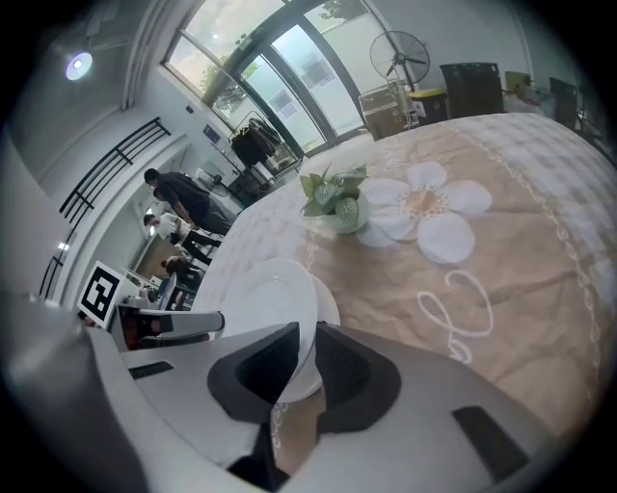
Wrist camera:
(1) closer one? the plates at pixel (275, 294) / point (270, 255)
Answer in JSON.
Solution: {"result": "plates at pixel (275, 294)"}
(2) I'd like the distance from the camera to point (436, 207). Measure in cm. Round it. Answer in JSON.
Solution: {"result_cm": 13}
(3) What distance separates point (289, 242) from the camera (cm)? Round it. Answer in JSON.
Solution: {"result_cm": 26}
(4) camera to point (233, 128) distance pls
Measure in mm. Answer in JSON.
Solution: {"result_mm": 2460}
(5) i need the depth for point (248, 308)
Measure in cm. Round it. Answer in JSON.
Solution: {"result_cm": 14}
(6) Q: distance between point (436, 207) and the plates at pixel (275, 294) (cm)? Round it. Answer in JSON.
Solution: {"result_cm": 20}
